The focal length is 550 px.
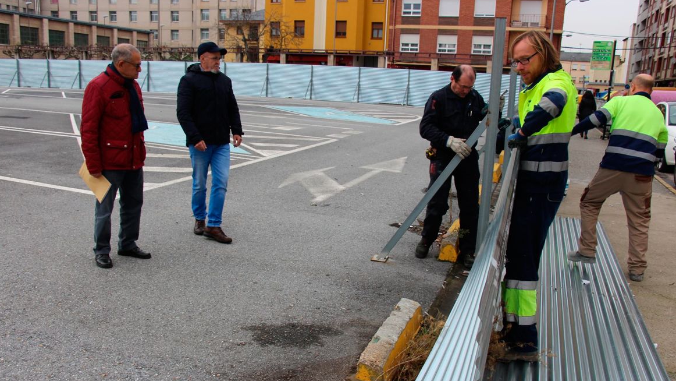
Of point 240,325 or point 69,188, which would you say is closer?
point 240,325

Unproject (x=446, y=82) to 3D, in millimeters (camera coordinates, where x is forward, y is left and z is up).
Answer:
(34448, -6732, 6698)

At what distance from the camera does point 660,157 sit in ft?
43.3

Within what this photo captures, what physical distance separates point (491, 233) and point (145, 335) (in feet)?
7.42

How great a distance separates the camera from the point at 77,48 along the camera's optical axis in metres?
56.7

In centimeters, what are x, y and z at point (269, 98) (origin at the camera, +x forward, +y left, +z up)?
(3456, 426, 575)

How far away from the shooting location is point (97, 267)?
4.71 metres

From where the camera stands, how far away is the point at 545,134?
326cm

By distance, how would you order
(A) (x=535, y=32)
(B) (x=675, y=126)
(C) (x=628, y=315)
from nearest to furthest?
(A) (x=535, y=32), (C) (x=628, y=315), (B) (x=675, y=126)

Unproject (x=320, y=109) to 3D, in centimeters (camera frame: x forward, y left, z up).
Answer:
(2488, 77, 361)

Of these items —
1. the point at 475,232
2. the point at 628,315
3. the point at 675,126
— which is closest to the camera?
the point at 628,315

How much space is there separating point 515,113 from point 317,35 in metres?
53.9

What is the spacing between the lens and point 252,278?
4.68 metres

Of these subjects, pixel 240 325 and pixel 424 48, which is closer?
pixel 240 325

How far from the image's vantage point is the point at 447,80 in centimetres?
3404

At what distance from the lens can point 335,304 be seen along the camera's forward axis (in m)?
4.24

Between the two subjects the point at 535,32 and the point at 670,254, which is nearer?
the point at 535,32

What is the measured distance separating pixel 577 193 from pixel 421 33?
49.0m

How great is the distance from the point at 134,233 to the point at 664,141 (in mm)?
4917

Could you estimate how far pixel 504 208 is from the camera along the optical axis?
127 inches

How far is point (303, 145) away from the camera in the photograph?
41.4ft

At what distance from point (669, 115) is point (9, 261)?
47.9 feet

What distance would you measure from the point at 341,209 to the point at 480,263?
421 centimetres
